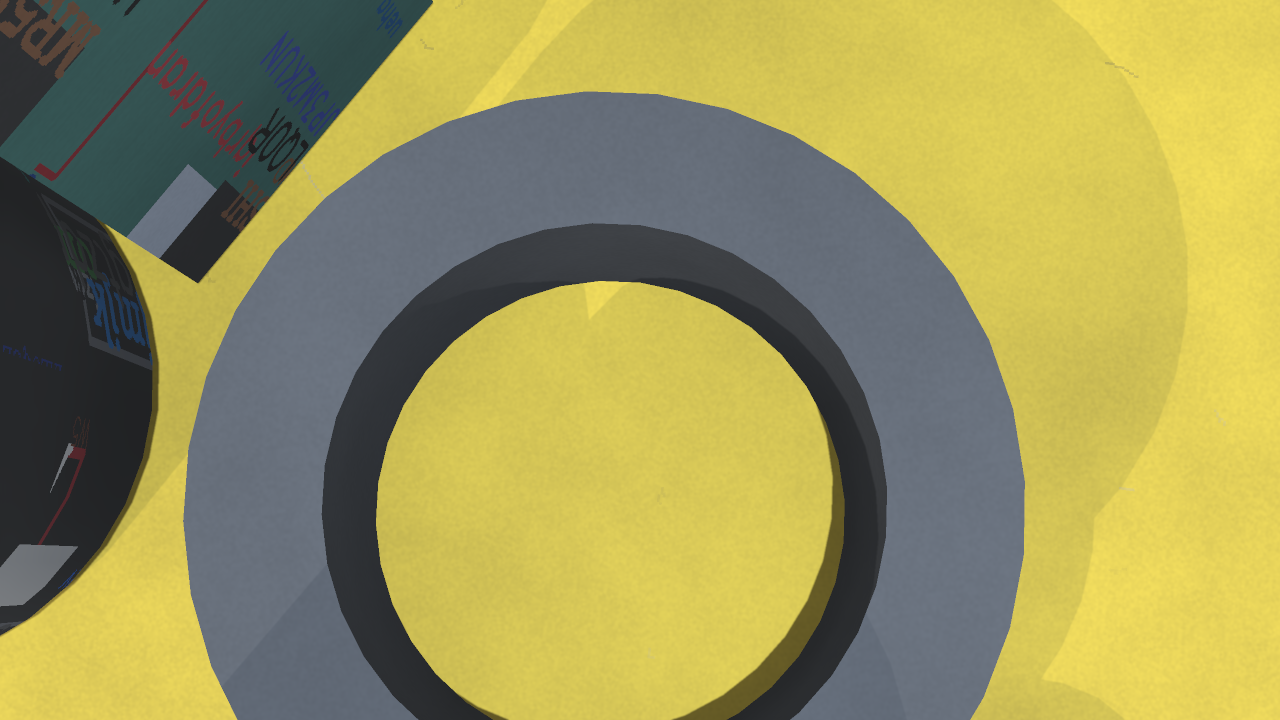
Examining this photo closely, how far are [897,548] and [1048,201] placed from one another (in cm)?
8.2

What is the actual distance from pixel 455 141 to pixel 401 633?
0.081 metres

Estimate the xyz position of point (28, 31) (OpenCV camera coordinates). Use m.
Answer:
(-0.065, -0.035, 0.182)

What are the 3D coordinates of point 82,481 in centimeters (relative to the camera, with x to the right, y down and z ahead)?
(-8.1, 1.8, 24.9)

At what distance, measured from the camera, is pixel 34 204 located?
238 mm

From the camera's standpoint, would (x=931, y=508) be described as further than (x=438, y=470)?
No

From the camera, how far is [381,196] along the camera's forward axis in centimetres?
23.6

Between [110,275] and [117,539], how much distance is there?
1.75 inches

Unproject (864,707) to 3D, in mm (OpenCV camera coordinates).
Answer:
(30, 46, 228)

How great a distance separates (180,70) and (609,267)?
0.077 meters

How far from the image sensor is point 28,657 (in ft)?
0.905

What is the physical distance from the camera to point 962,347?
0.233 metres

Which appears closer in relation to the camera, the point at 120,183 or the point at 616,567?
the point at 120,183

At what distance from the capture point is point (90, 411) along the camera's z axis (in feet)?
0.804

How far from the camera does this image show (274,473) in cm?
23.1

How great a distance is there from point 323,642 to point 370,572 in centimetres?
3.6

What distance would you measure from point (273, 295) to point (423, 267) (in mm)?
21

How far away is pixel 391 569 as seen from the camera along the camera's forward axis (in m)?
0.278

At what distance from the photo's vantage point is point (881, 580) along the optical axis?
23.0cm

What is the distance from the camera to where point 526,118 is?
0.778 feet

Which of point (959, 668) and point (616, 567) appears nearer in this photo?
point (959, 668)
